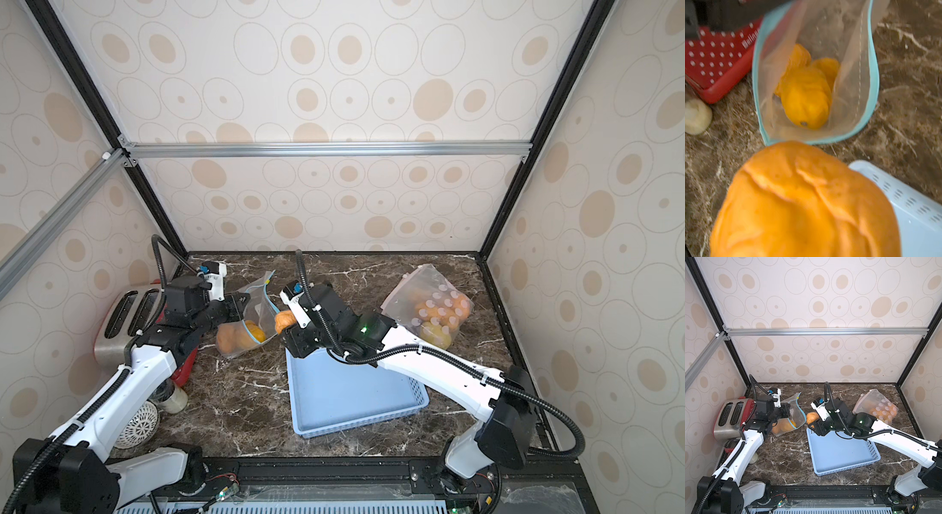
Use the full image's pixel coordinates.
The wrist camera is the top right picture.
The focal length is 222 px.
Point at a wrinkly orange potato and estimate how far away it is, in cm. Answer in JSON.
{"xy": [806, 236], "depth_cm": 6.5}
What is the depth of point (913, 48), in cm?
38.0
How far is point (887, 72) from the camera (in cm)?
37.6
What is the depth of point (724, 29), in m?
0.15
